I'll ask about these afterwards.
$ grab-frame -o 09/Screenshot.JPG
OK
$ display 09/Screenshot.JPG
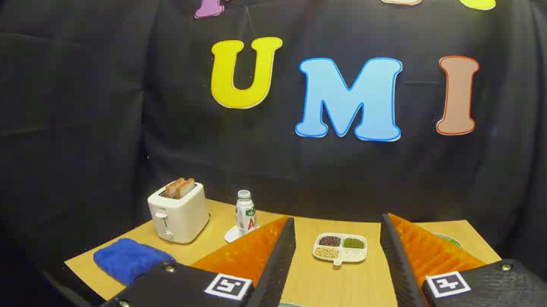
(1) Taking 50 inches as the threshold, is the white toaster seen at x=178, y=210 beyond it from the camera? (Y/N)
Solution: N
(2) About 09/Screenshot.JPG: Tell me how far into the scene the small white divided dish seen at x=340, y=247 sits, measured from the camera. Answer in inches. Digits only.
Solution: 27.2
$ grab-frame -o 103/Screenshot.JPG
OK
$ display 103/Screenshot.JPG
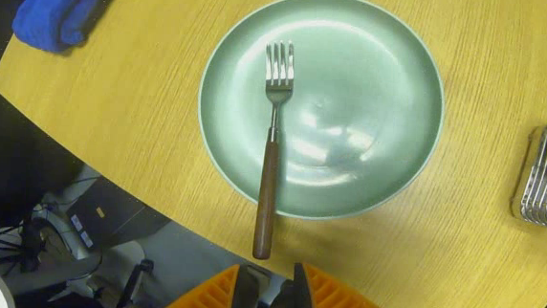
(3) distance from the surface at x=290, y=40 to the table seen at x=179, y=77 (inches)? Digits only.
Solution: 4.9
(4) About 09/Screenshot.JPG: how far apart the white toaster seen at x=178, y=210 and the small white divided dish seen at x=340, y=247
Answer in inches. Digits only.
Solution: 19.5
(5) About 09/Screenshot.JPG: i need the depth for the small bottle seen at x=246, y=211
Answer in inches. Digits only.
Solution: 28.7
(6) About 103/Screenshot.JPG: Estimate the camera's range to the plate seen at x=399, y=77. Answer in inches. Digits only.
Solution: 10.2
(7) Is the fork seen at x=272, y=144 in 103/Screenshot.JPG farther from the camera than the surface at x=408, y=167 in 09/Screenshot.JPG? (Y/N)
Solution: N
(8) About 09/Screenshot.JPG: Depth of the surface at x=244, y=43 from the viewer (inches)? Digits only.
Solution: 35.7
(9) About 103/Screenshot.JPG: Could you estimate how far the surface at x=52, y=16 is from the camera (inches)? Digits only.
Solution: 11.0
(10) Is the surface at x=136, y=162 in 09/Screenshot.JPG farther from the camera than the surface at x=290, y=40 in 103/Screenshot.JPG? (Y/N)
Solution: Y
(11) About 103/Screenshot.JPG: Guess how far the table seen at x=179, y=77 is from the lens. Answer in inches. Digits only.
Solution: 12.4
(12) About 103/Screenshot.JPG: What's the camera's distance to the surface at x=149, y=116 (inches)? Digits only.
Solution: 12.6
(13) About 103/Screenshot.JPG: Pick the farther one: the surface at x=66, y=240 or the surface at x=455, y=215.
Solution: surface at x=66, y=240
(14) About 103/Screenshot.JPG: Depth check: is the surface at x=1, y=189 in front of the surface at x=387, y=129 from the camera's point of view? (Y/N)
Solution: N
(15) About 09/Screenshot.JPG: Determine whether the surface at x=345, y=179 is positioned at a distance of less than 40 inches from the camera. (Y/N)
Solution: Y
